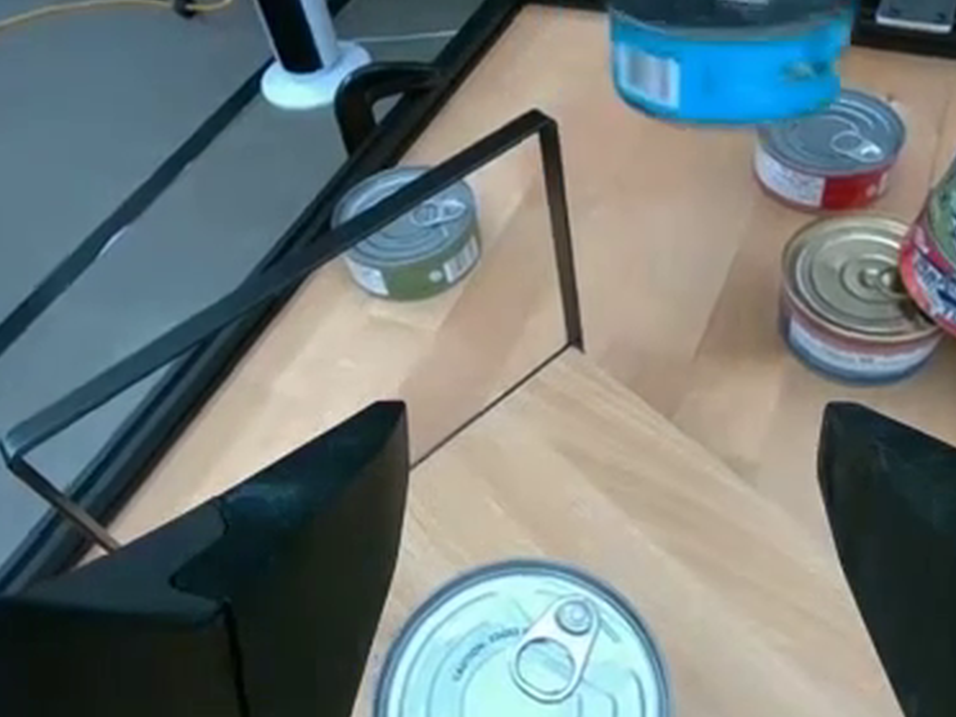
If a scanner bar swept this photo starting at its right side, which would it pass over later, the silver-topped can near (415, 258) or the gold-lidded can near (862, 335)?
the silver-topped can
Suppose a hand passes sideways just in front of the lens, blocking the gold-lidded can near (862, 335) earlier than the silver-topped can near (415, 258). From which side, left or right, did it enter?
right
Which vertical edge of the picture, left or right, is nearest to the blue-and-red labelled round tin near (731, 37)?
right
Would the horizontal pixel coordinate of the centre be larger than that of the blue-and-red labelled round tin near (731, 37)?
no
